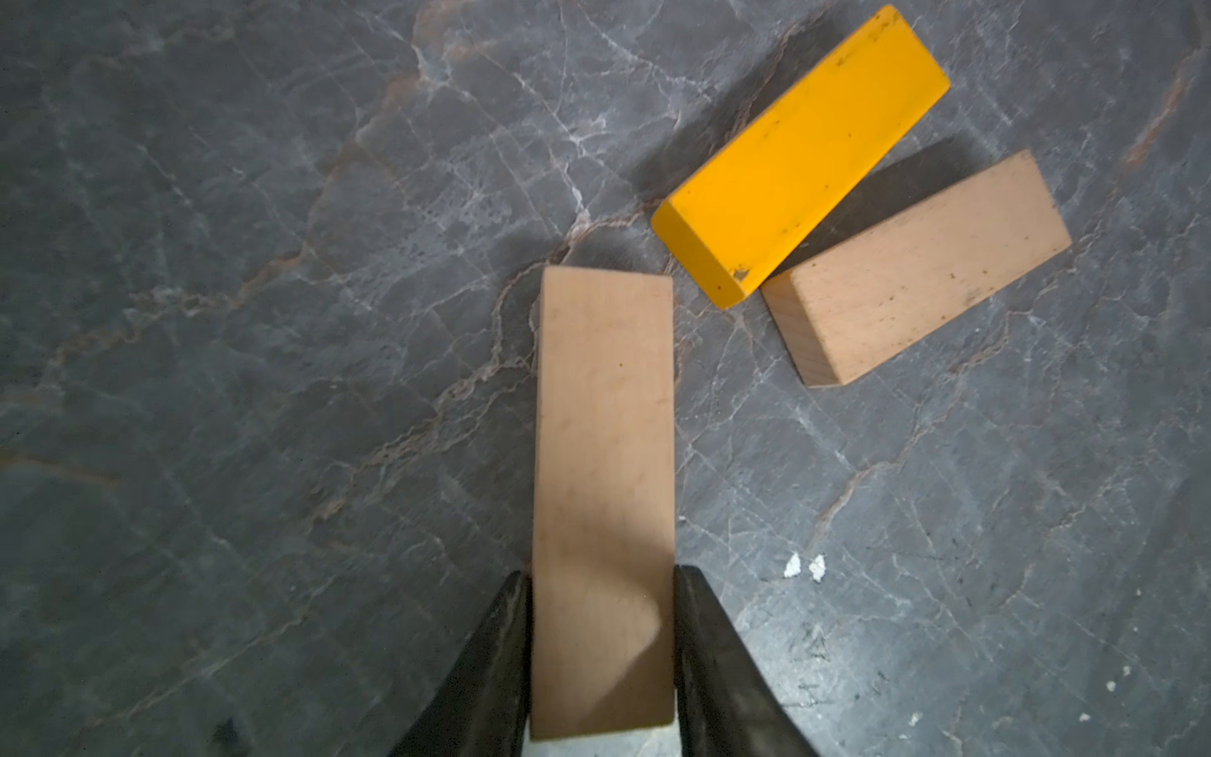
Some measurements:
[request] How wide does the loose tan block @ 919,269 measure in centimeters?
[reply] I'd estimate 2.8 centimetres.
[request] Not the length, the width: how wide is the loose yellow block @ 802,152 in centimeters?
[reply] Maybe 2.8 centimetres.
[request] How long is the loose yellow block @ 802,152, measured along its longest visible side in centimeters?
[reply] About 8.8 centimetres.
[request] What's the camera depth reading for the tan building block @ 603,499 in centimeters?
[reply] Roughly 8.4 centimetres.
[request] Length of the straight line joining the loose tan block @ 919,269 and the loose yellow block @ 802,152 in centimeters?
[reply] Somewhere around 4.1 centimetres.
